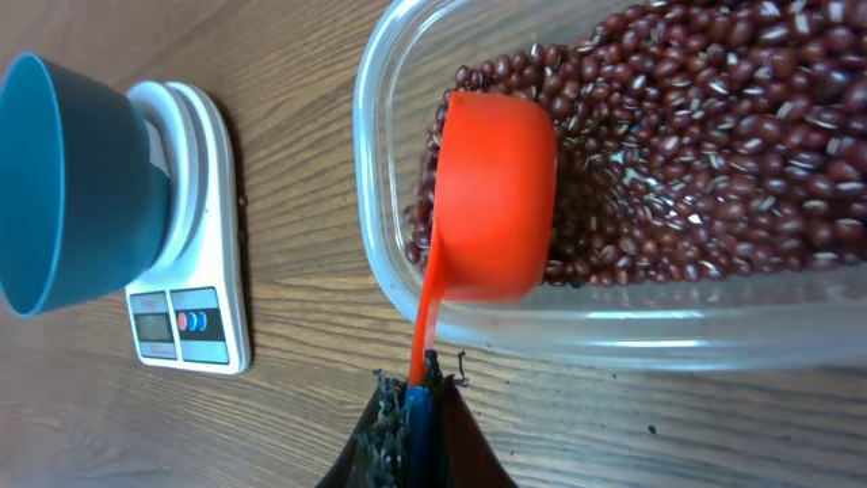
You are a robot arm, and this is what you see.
**Compute the distance between the fingertips and the white scale at pixel (184, 297). In m, please. Answer in a sentence.**
It's 0.291 metres.

**Current distance from fingertips to the scoop at pixel (497, 148) (m)? Answer in a sentence.**
I'd put it at 0.064 metres.

